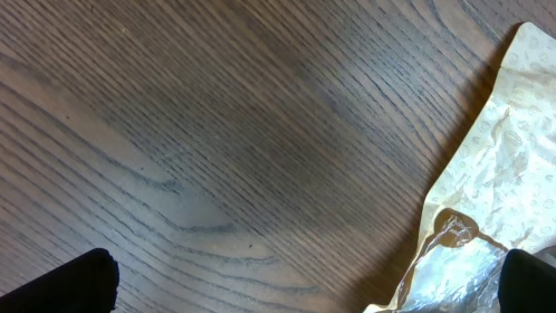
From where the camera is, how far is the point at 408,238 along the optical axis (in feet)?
0.66

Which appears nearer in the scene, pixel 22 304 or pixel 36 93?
pixel 22 304

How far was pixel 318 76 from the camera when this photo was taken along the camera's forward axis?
179 mm

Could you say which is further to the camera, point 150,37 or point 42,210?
point 42,210

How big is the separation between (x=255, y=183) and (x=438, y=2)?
0.13 metres

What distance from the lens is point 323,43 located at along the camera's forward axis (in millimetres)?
174

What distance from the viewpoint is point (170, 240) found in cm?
20.7

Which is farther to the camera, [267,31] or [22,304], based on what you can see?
[267,31]

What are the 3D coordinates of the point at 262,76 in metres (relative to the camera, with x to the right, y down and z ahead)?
(-0.007, -0.040, 0.180)

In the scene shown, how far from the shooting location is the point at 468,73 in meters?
0.17

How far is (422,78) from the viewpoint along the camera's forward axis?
176 millimetres

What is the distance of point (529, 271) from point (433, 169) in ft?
0.38

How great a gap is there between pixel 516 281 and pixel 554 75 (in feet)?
0.44

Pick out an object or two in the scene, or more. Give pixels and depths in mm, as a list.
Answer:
- snack pouch [525,197]: 168 mm

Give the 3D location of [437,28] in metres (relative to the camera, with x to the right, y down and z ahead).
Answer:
(0.078, -0.062, 0.169)

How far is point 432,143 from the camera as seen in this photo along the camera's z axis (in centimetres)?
18.5

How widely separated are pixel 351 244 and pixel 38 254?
176mm

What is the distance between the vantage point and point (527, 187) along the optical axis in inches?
6.57
